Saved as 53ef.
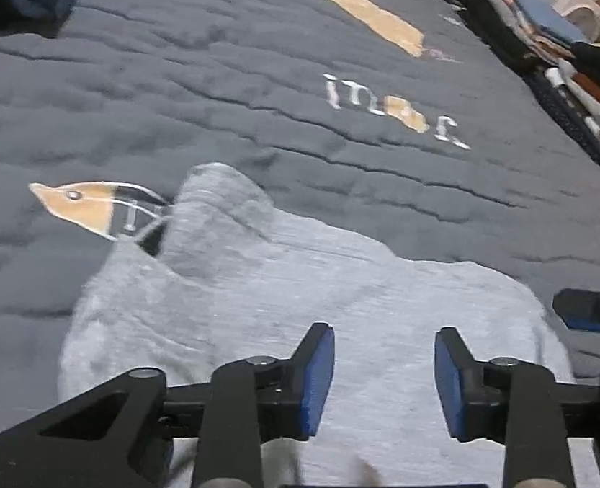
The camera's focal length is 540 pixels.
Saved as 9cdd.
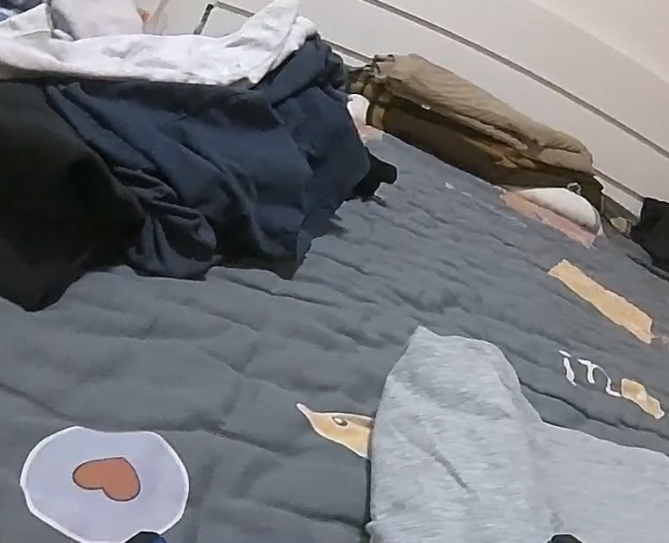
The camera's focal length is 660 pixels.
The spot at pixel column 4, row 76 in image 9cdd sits 407 millimeters from the camera.
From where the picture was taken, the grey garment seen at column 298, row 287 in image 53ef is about 283 millimeters away.
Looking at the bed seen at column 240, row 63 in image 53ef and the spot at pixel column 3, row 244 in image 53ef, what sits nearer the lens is the spot at pixel column 3, row 244 in image 53ef.
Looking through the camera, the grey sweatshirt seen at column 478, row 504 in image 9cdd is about 256 millimeters away.
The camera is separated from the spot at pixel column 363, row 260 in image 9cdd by 597 millimeters.
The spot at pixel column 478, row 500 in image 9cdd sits 257 millimeters from the camera.
